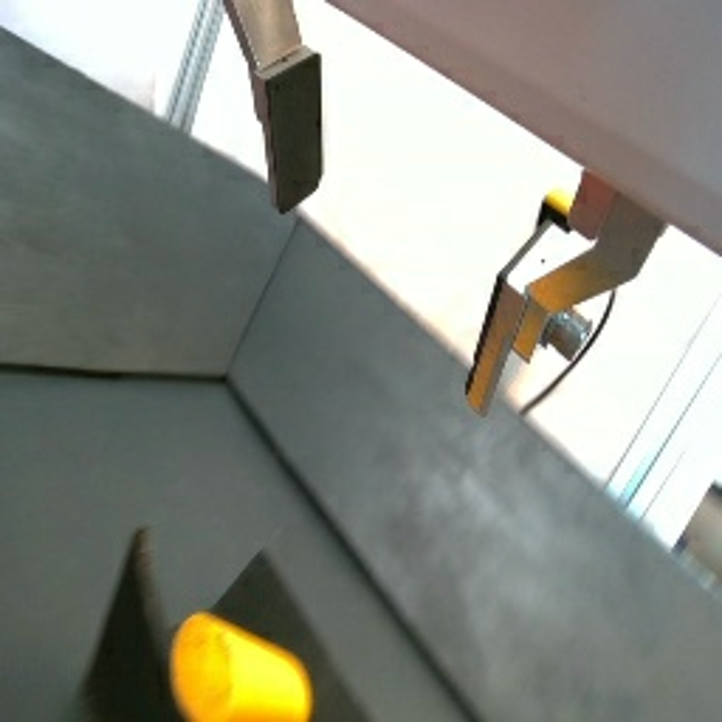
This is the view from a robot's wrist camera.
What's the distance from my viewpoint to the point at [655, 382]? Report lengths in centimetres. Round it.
Depth: 47 cm.

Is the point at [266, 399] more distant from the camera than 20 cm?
yes

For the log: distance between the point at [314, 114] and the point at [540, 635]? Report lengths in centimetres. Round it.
Approximately 35 cm.

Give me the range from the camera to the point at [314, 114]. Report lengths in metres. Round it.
About 0.15 m from the camera.

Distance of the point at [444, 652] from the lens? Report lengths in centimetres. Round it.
It's roughly 35 cm from the lens.

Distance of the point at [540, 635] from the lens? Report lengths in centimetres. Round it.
I'd estimate 35 cm.

